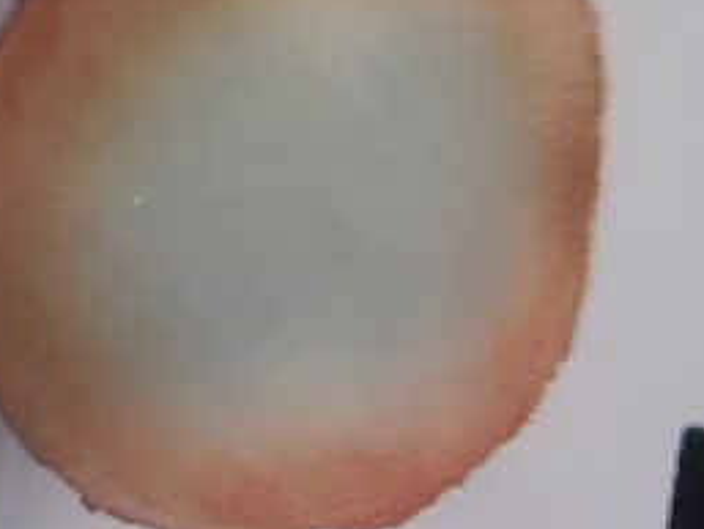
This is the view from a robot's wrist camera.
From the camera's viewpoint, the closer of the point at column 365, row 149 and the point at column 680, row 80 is the point at column 365, row 149.
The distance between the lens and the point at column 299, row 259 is 7.2 in.
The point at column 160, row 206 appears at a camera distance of 6.7 in.
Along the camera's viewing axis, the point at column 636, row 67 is 8.2 in out.
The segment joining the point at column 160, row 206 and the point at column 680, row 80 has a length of 3.5 in.
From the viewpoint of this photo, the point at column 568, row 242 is 7.9 in away.
